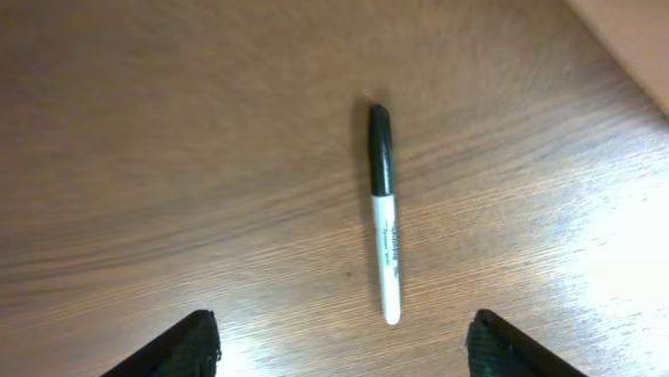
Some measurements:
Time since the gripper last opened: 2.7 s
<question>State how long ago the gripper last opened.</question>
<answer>The gripper last opened 2.7 seconds ago.</answer>
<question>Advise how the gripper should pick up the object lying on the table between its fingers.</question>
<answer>Close the fingers gently across its narrow width near the middle, then lift straight up.</answer>
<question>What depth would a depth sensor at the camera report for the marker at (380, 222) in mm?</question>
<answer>216 mm.</answer>
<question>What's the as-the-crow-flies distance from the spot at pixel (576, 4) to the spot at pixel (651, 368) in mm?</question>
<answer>241 mm.</answer>
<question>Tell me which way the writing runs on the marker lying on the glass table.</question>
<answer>The table isn't glass but a brown wood-look surface, and the writing runs lengthwise along the marker.</answer>
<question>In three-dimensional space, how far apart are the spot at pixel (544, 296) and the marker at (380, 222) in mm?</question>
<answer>120 mm.</answer>
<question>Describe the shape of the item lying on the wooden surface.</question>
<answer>Long, thin and cylindrical</answer>
